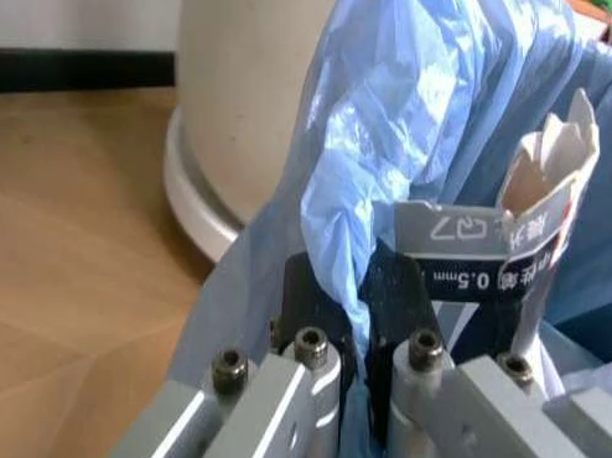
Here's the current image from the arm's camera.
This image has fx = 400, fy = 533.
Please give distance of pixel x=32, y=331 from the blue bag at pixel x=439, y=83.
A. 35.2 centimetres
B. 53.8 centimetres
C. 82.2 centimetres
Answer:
B.
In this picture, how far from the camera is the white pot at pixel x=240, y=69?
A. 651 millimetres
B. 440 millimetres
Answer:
B.
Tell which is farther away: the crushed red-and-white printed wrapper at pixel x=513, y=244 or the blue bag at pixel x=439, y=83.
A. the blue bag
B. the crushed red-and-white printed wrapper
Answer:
A.
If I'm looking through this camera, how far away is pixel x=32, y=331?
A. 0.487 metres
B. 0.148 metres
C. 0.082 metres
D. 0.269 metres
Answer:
A.
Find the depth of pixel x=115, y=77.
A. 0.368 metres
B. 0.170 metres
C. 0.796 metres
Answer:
C.
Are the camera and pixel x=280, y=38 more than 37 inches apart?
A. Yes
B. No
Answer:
B.
